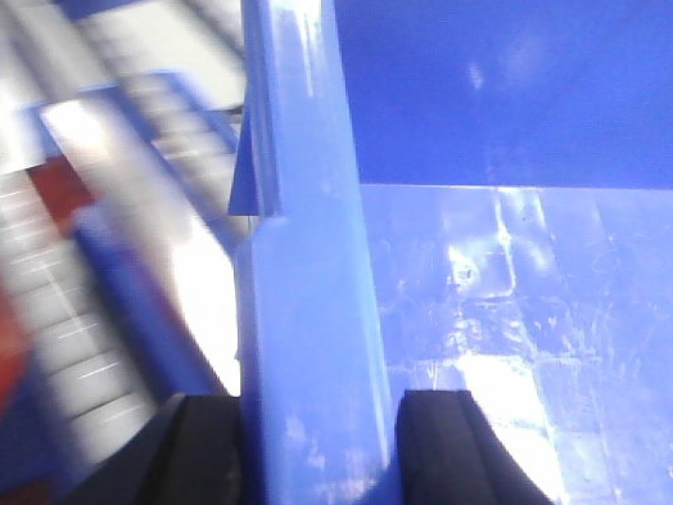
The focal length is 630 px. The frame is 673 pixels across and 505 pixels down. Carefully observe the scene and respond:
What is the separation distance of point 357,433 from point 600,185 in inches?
11.79

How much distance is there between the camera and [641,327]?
0.325 meters

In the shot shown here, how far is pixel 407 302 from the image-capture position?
0.307 metres

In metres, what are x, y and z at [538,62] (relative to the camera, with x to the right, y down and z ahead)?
(0.082, -0.078, 0.265)

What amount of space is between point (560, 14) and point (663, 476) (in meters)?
0.207

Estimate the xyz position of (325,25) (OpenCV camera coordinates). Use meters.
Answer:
(-0.003, -0.051, 0.144)

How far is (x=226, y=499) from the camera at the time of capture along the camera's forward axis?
3.29 inches

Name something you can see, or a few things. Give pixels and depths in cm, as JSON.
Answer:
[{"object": "large glossy blue plastic bin", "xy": [299, 287], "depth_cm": 11.0}]

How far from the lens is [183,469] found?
0.287 feet

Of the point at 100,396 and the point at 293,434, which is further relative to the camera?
the point at 100,396

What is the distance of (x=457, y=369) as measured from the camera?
0.295 m

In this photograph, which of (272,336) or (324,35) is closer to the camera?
(272,336)

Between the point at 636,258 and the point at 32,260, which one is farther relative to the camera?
the point at 32,260

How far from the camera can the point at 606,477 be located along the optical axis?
0.962 ft

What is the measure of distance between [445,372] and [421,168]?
10.1cm

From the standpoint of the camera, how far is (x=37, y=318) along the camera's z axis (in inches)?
16.28

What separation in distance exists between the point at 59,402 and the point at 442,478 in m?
0.354

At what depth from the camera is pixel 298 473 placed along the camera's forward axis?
0.092 metres
